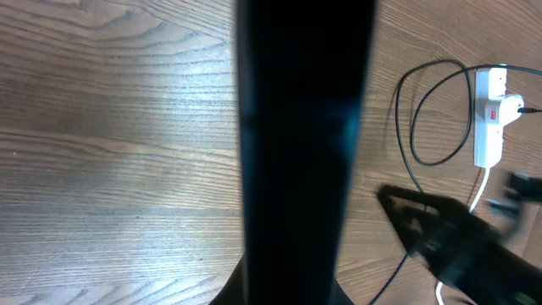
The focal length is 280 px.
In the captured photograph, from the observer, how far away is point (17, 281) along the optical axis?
0.259 m

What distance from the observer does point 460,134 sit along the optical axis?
536mm

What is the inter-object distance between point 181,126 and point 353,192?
0.281m

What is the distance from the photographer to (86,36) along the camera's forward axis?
0.794 feet

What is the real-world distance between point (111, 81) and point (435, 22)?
0.473m

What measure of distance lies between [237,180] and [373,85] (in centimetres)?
24.5

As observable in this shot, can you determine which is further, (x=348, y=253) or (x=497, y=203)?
(x=348, y=253)

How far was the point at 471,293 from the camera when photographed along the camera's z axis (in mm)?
238

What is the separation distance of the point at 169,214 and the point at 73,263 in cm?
10.2

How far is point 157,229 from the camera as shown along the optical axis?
30.7 centimetres

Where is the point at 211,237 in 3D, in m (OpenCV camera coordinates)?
(-0.075, 0.105, 0.340)

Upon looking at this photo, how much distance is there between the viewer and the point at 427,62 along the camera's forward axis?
448mm

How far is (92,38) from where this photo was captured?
0.801 feet

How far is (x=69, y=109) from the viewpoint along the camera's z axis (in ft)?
0.814

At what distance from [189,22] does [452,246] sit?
1.071 feet

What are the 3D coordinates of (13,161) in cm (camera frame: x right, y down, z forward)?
(-22.5, 0.7, 23.8)

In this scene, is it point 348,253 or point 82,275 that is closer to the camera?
point 82,275

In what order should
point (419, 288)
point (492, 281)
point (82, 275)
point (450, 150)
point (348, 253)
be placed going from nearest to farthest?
point (492, 281), point (82, 275), point (348, 253), point (450, 150), point (419, 288)

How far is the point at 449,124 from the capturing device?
0.513 m

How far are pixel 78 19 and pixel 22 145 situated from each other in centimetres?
12.0

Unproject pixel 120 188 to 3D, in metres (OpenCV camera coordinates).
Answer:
(-0.156, 0.036, 0.282)

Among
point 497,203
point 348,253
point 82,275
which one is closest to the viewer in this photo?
point 497,203

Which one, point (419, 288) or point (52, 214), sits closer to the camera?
point (52, 214)
